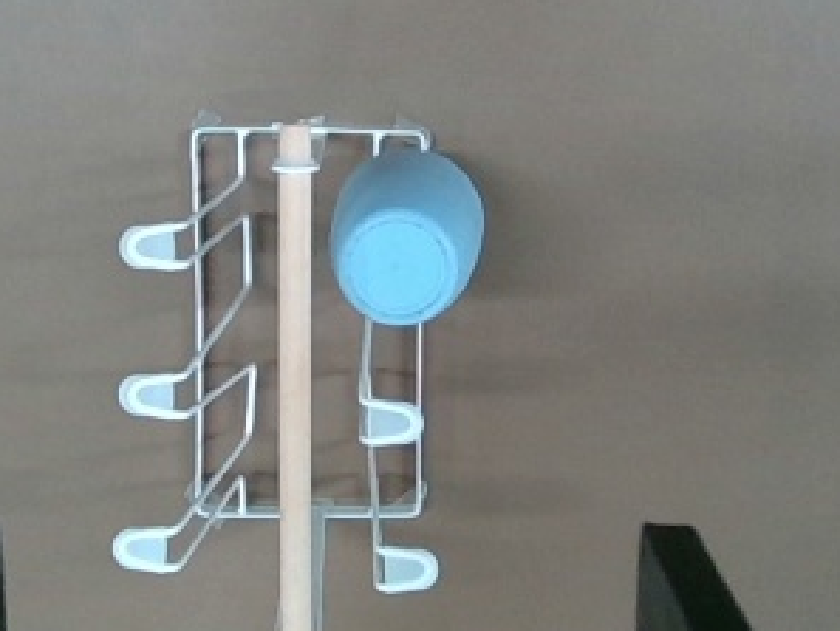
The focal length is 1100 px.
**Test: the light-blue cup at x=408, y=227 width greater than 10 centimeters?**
no

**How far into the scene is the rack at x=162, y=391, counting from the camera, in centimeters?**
approx. 49.0 centimeters

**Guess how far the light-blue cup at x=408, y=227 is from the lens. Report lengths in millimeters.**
approx. 475 millimeters

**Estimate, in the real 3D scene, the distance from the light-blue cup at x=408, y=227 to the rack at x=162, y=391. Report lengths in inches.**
approx. 5.3 inches

